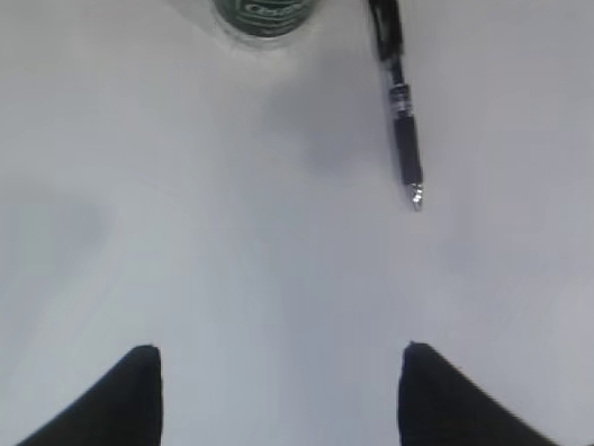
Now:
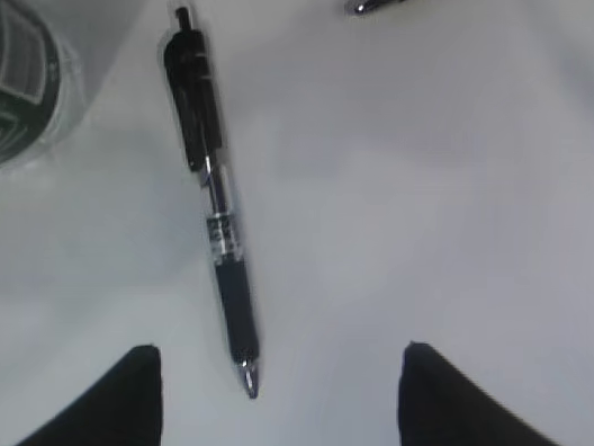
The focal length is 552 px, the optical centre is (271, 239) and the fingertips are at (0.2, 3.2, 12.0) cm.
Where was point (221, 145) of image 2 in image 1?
[401, 41]
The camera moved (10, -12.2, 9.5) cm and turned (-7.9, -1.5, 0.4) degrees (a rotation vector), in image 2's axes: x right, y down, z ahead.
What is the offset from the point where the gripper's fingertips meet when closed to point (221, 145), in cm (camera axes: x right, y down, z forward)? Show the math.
Match in image 1: (401, 41)
Lens distortion: small
Corrected for the turn = (401, 41) rotated by (7.9, 1.5, -0.4) degrees = (423, -53)
Disparity in x = 423 - 221 = 202 px
Pixels from centre = 423 - 271 = 152 px
Depth = (focal length * move right - pixels from centre * move ahead) / disparity = (552 * 10 - 152 * 9.5) / 202 = (5520 - 1444) / 202 = 4076 / 202 = 20.2 cm
Right of the camera = (x - centre x) * depth / focal length = (221 - 271) * 20.2 / 552 = -1.8 cm
Down from the camera = (y - centre y) * depth / focal length = (145 - 239) * 20.2 / 552 = -3.4 cm
Offset = (right, down, depth) - fingertips = (-1.8, -3.4, 20.2) - (0.2, 3.2, 12.0) = (-2.0, -6.6, 8.2) cm
Between the fingers? no
